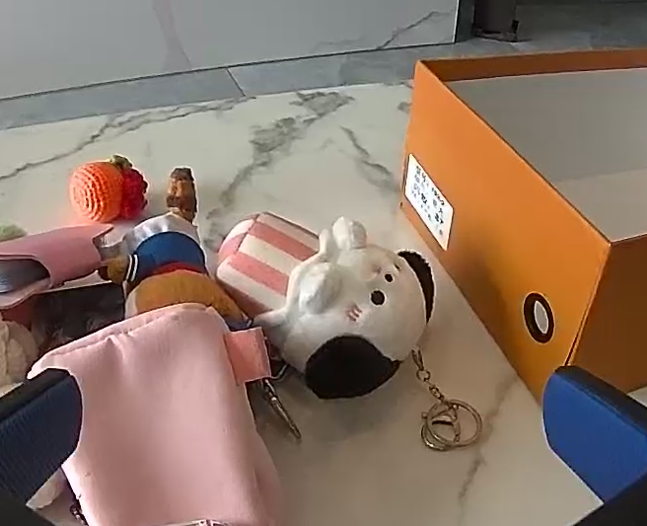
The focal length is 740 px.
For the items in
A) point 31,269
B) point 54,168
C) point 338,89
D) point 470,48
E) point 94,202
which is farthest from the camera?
point 470,48

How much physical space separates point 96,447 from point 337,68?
1.56m

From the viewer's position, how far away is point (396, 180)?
1.897 feet

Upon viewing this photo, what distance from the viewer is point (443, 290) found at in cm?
47.6

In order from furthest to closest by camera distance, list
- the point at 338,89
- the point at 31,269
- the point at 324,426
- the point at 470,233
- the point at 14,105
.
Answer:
the point at 14,105 > the point at 338,89 > the point at 470,233 > the point at 324,426 > the point at 31,269

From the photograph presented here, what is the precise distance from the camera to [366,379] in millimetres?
368

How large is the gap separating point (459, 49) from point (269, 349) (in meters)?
1.65

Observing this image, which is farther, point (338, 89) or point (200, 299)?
point (338, 89)

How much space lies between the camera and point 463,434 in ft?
1.25

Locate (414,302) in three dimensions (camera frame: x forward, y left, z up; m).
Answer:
(0.387, -0.048, -0.021)

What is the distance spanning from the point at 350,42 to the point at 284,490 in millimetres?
1593

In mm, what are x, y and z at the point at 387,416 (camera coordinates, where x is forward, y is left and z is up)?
(391, -34, -83)

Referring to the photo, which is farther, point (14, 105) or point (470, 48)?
point (470, 48)

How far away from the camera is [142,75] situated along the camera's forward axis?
1.65m

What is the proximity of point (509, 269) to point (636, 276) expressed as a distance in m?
0.08

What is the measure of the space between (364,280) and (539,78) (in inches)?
9.41

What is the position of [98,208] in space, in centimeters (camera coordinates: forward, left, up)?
(49.8, 15.7, 3.6)

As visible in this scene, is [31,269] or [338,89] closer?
[31,269]

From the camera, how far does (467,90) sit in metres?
0.50

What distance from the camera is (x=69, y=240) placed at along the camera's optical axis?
39.2cm

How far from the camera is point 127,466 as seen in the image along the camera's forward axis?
29.4 centimetres

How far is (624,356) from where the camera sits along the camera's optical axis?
0.38 metres

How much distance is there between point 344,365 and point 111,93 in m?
1.40
